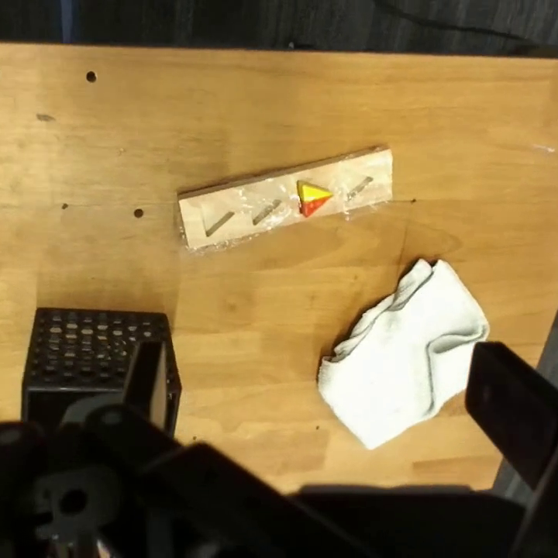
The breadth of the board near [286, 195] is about 5 cm.
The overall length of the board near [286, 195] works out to 22 cm.
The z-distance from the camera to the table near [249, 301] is 62 cm.
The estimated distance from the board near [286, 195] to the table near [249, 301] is 13 cm.
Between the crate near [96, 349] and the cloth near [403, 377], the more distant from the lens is the cloth.
